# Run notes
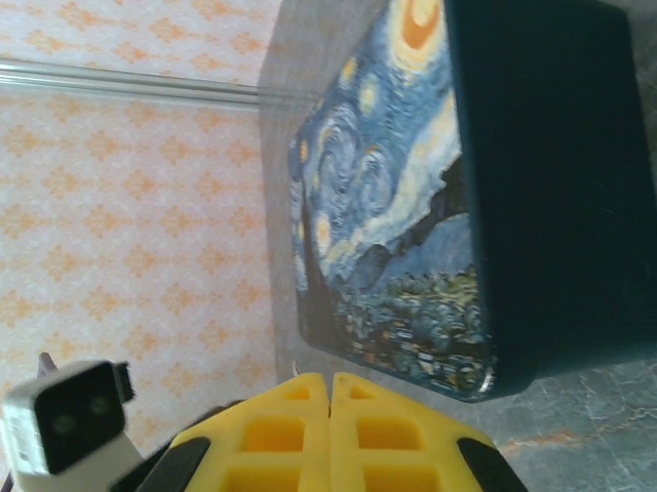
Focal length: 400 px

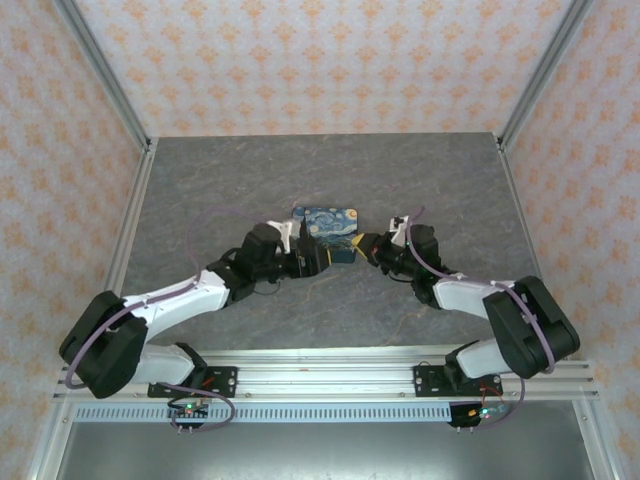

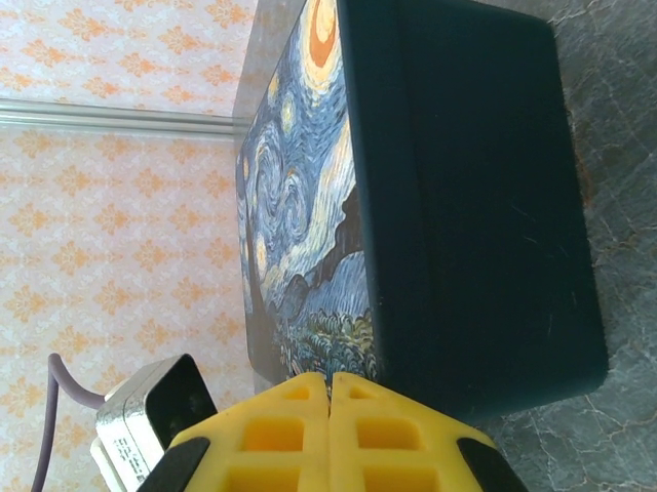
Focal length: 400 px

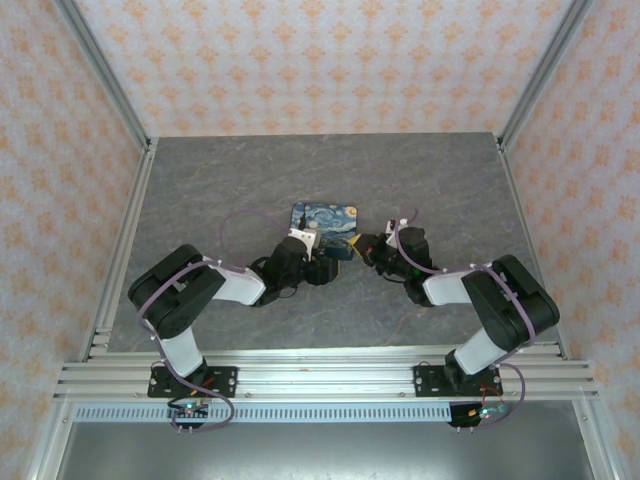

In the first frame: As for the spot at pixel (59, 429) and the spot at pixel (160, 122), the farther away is the spot at pixel (160, 122).
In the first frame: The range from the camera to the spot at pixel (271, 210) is 67 cm.
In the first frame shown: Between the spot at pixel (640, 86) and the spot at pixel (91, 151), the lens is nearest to the spot at pixel (640, 86).
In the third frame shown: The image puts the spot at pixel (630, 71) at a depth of 11 cm.
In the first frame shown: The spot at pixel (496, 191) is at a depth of 10 cm.
